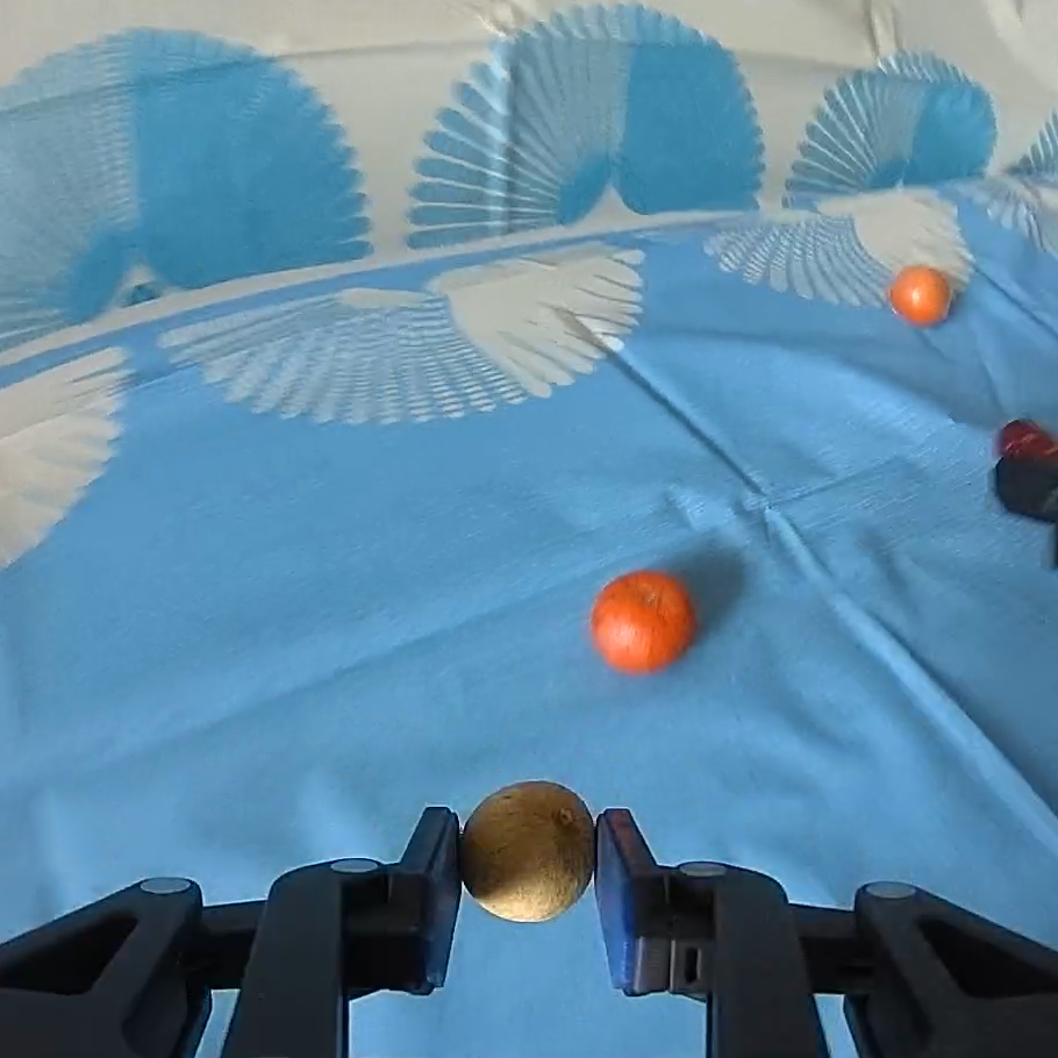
Q: Please work out how wide the mandarin is. [cm] Answer in JSON.
A: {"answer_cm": 3.7}
Q: what's the real distance the small tan round fruit at <528, 850> to the mandarin at <642, 620>
[cm] Answer in JSON.
A: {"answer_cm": 16.6}
Q: Camera-to-smaller orange fruit at <921, 294> range? [cm] Answer in JSON.
A: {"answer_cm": 45.1}
